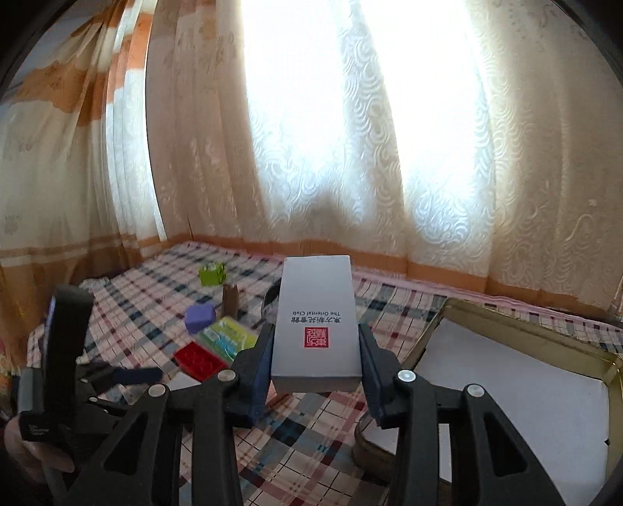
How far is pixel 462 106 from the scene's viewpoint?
0.215 meters

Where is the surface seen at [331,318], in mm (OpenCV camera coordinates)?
(8, 25, 115)

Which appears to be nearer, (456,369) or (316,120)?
(456,369)

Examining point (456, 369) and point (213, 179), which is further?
point (213, 179)

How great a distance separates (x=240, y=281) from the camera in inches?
16.64

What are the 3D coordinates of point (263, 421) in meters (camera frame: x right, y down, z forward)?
(-0.045, 0.137, 0.179)

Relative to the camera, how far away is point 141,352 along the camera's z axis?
250 mm

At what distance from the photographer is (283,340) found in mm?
107

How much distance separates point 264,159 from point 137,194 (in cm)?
59.3

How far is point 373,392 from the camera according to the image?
79 mm

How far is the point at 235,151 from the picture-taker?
0.421 metres

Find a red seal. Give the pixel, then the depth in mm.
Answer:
(316, 337), 108 mm

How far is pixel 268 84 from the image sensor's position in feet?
1.083

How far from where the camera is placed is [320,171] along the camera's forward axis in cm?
41.7

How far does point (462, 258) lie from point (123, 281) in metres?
0.710

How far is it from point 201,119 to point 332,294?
550 mm

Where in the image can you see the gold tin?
(518, 339)

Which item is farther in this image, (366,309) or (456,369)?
(366,309)

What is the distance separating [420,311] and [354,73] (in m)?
0.358
